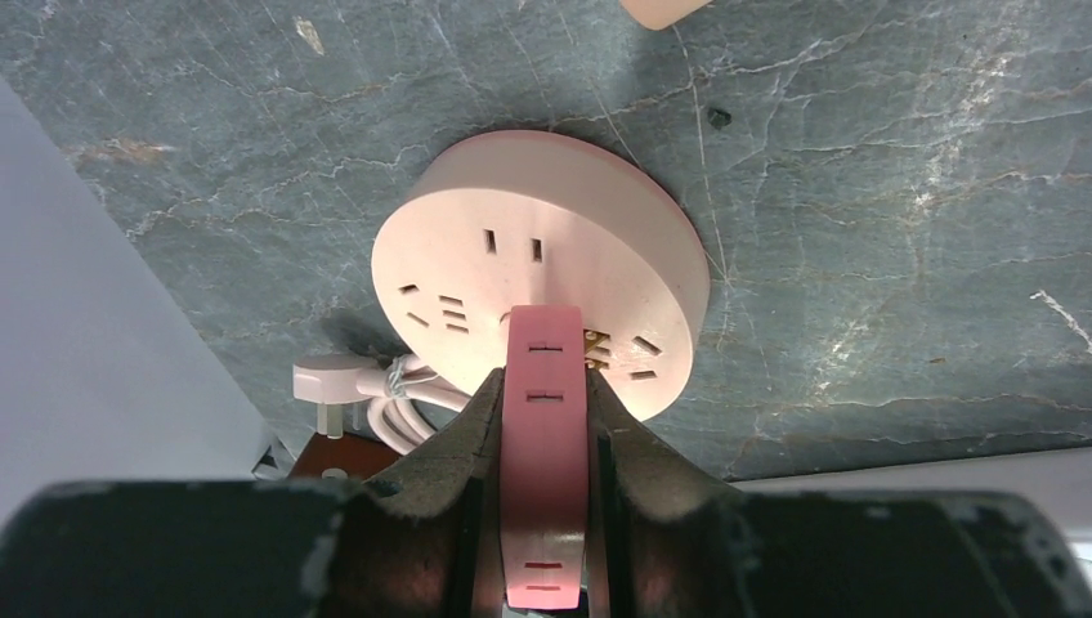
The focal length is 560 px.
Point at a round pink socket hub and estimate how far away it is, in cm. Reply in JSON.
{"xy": [536, 224], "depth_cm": 13.5}
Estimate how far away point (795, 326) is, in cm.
17.0
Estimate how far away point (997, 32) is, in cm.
10.3
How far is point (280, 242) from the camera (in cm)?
22.6
